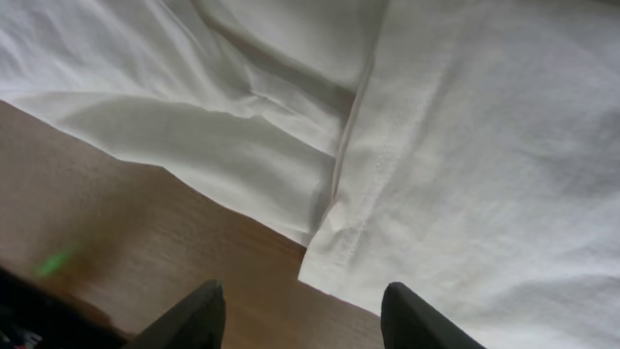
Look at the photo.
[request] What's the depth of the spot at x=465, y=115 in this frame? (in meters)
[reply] 0.129
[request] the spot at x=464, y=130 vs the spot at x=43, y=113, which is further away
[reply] spot at x=43, y=113
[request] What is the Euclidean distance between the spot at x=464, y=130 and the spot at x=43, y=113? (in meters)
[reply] 0.230
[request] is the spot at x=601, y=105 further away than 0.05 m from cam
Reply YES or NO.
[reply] YES
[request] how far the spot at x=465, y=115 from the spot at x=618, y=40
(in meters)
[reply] 0.047
